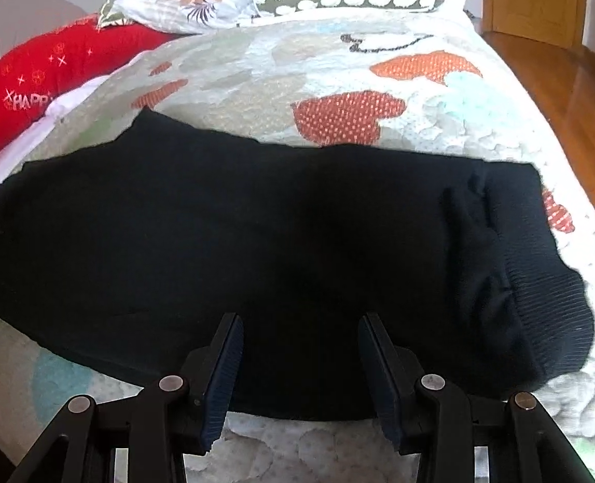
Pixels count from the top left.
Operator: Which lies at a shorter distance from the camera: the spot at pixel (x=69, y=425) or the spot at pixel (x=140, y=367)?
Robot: The spot at pixel (x=69, y=425).
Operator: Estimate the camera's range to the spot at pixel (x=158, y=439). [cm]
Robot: ~5 cm.
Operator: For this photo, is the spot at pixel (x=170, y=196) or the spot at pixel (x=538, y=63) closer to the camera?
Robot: The spot at pixel (x=170, y=196).
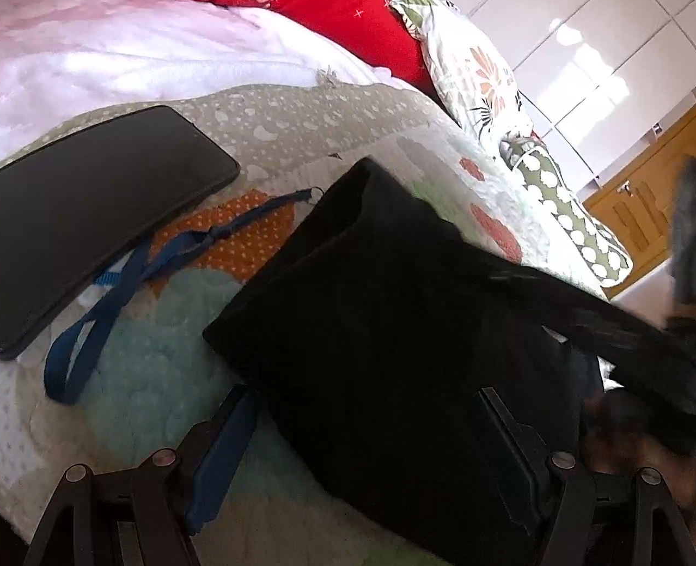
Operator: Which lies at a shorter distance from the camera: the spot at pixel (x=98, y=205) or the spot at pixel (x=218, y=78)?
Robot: The spot at pixel (x=98, y=205).
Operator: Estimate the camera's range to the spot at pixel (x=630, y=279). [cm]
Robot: ~238 cm.
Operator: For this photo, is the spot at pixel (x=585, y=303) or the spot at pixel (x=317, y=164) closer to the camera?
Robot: The spot at pixel (x=585, y=303).
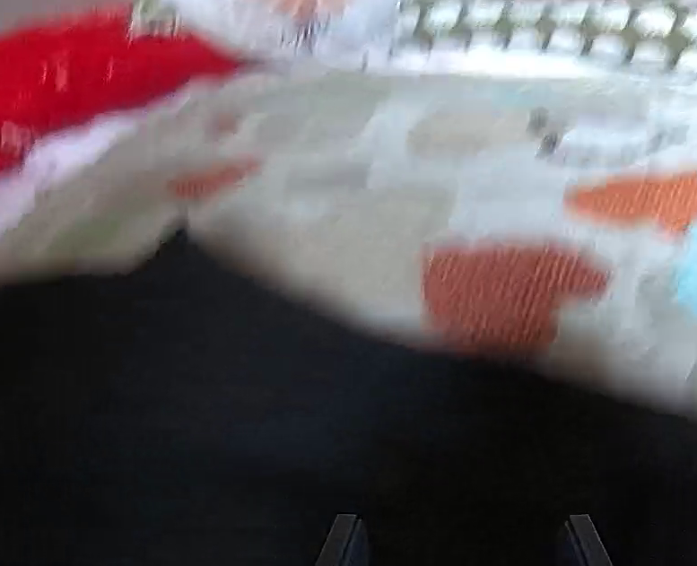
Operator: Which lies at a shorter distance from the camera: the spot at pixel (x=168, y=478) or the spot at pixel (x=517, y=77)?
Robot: The spot at pixel (x=168, y=478).
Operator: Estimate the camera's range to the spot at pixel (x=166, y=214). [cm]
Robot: ~42 cm.
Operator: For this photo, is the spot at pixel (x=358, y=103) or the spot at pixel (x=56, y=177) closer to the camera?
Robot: The spot at pixel (x=358, y=103).
